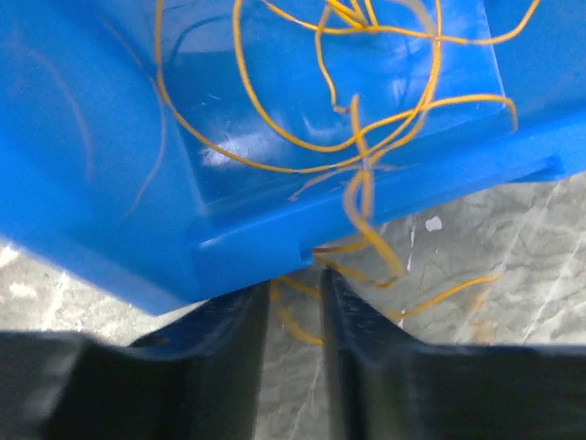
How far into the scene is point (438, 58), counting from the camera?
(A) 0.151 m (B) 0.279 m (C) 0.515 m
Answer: (A) 0.151 m
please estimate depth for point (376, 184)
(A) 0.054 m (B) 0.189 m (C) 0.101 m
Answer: (C) 0.101 m
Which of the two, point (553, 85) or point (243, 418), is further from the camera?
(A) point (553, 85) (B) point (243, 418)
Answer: (A) point (553, 85)
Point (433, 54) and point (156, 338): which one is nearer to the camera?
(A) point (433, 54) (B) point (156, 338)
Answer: (B) point (156, 338)
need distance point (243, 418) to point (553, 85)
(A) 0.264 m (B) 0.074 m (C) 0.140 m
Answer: (C) 0.140 m
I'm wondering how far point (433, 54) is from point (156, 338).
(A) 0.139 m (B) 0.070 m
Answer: (A) 0.139 m
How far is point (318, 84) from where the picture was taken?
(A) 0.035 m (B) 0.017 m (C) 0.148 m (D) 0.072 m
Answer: (C) 0.148 m
